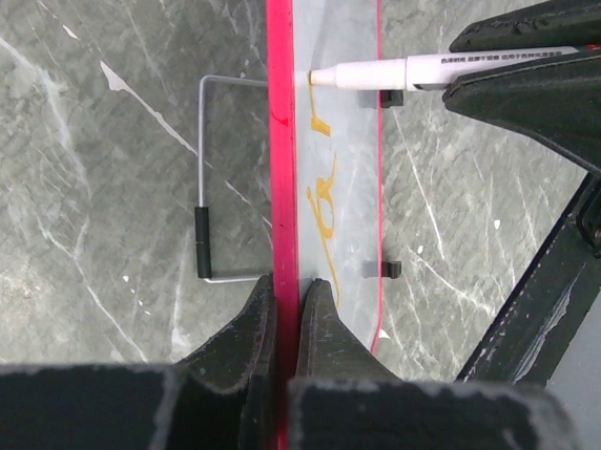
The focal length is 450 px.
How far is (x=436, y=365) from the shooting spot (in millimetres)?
454

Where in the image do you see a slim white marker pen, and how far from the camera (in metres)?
(367,76), 0.134 metres

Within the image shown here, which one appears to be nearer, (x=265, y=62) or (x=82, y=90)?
(x=82, y=90)

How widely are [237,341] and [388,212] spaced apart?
0.34 metres

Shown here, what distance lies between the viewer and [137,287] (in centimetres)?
32.8

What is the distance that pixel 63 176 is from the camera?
0.30m

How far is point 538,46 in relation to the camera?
0.12m

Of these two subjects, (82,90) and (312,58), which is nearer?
(312,58)

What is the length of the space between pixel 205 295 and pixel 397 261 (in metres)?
0.17

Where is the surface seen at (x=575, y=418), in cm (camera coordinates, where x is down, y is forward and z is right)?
(24.6, 55.2, 34.9)

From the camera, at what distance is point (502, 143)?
47.4cm

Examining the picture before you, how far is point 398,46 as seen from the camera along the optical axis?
0.41 metres

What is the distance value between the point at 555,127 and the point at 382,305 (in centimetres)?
30.6

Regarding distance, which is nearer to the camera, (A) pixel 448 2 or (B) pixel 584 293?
(A) pixel 448 2

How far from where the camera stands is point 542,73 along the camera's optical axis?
11.1cm

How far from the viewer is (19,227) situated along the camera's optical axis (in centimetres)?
29.5

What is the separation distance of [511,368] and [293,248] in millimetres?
473

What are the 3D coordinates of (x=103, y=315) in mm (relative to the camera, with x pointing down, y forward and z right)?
(63, 319, -137)
